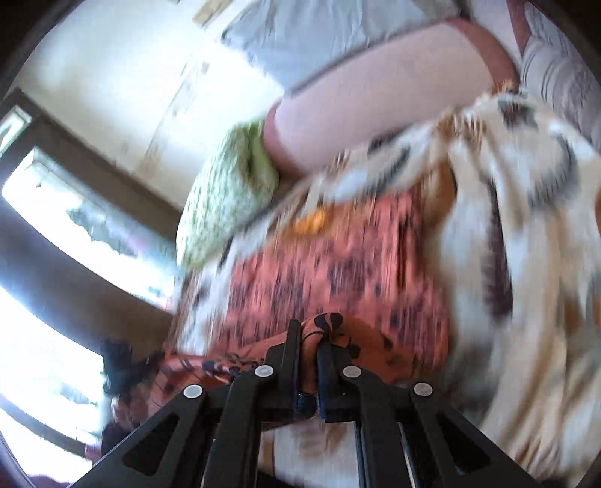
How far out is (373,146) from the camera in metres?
0.492

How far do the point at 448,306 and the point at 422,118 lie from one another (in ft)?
1.532

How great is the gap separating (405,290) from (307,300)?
162 millimetres

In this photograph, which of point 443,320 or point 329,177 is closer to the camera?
point 443,320

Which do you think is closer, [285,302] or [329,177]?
[285,302]

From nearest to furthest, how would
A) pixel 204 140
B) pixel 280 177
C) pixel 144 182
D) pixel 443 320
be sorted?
pixel 443 320
pixel 280 177
pixel 204 140
pixel 144 182

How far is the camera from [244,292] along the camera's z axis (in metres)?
0.501

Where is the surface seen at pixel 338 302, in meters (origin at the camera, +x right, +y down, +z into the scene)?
(0.049, 0.055, 0.332)

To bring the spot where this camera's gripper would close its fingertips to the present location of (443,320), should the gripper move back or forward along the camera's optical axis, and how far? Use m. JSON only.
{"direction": "forward", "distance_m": 0.083}

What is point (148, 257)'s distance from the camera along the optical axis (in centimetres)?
108.7

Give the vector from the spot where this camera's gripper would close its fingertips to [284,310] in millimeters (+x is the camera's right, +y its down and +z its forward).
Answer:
(-35, 41, 265)

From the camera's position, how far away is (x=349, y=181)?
18.97 inches

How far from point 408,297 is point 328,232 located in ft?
0.698

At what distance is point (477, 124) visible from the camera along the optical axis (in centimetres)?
28.8

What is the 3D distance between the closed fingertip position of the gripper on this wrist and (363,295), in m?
0.198

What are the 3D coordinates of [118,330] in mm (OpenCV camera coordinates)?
(-941, 328, 855)

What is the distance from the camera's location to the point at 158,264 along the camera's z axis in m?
1.126

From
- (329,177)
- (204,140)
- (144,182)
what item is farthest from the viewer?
(144,182)

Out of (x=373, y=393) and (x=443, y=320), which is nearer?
(x=373, y=393)

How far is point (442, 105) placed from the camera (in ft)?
1.253

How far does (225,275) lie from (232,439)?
2.126 feet

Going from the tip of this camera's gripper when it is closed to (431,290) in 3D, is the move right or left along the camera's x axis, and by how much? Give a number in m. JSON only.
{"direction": "right", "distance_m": 0.147}

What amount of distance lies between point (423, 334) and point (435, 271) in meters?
0.086

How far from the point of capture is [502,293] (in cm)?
18.6

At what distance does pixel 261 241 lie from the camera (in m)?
0.610

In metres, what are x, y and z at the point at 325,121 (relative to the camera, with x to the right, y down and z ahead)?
(0.056, -0.384, 0.530)

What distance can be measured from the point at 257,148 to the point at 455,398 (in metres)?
0.803
